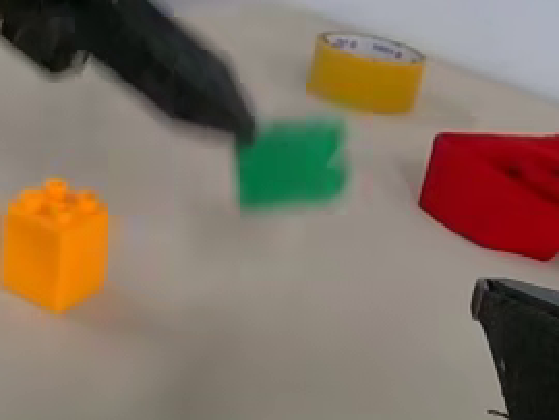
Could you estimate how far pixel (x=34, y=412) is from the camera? Roughly 0.254m.
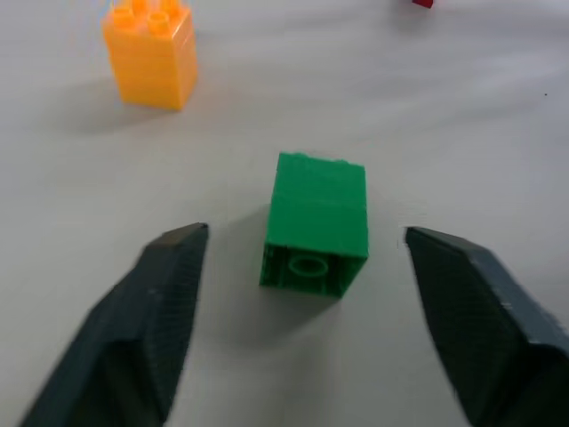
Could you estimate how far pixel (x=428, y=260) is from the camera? Roughly 0.092m.
